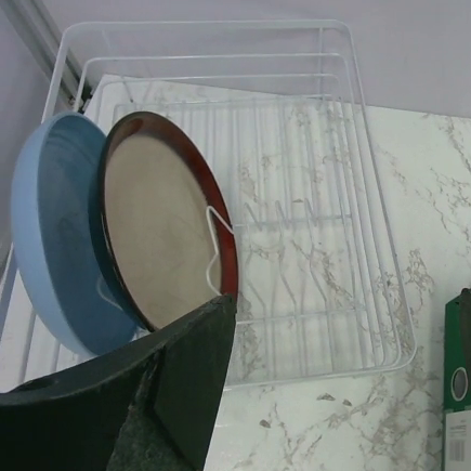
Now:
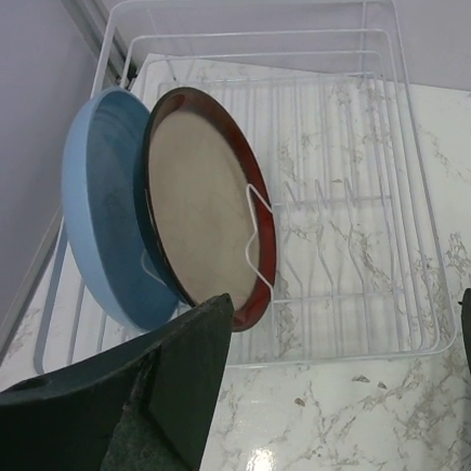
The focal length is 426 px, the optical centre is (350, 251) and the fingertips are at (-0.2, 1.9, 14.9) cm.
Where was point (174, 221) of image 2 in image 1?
[132, 245]
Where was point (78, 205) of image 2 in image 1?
[29, 230]
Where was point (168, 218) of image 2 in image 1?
[125, 241]
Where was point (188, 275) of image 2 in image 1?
[147, 299]
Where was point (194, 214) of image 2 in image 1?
[152, 238]
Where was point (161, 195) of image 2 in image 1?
[118, 219]
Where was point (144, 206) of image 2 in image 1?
[100, 230]
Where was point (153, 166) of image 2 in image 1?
[109, 189]
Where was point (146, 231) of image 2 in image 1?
[102, 255]
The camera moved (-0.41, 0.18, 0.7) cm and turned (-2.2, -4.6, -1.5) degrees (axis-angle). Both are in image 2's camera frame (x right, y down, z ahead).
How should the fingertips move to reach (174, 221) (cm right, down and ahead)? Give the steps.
In image 1: (132, 245)
Lens distortion: small
Corrected for the turn = (132, 245) rotated by (2.2, 4.6, 1.5) degrees = (174, 224)
Parallax in y = 224 - 221 = 3 px, too small to triangulate
Depth by eye ≈ 30.5 cm
Right of the camera = (x - centre x) × depth / focal length = (174 - 350) × 30.5 / 426 = -12.6 cm
Down from the camera = (y - centre y) × depth / focal length = (221 - 251) × 30.5 / 426 = -2.1 cm
From the fingertips = (right, down, depth) - fingertips = (-12.6, -2.1, 30.5) - (-0.2, 1.9, 14.9) = (-12.4, -4.0, 15.6) cm
Between the fingers? no
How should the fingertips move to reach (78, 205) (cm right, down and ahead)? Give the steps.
In image 1: (29, 230)
Lens distortion: small
Corrected for the turn = (29, 230) rotated by (2.2, 4.6, 1.5) degrees = (80, 208)
Parallax in y = 208 - 205 = 3 px, too small to triangulate
Depth by eye ≈ 26.4 cm
Right of the camera ≈ -17.1 cm
Down from the camera ≈ -2.9 cm
From the fingertips = (right, down, depth) - fingertips = (-17.1, -2.9, 26.4) - (-0.2, 1.9, 14.9) = (-16.9, -4.8, 11.5) cm
Between the fingers? no
